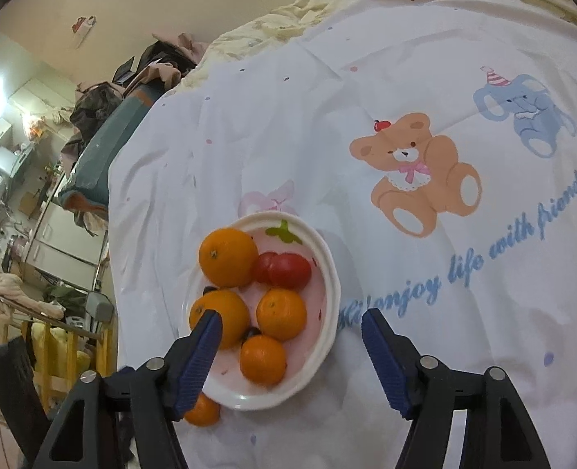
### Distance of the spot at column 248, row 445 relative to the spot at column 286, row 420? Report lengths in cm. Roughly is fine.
6 centimeters.

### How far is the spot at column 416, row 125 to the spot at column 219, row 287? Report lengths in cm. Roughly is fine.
27 centimeters.

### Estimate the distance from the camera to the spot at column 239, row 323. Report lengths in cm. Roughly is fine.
22 centimeters.

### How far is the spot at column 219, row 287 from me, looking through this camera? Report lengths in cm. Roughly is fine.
26 centimeters.

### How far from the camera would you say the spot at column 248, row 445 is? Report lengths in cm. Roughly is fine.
18 centimeters.

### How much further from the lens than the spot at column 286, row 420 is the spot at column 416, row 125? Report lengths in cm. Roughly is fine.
4 centimeters.

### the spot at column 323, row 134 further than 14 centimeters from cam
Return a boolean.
True

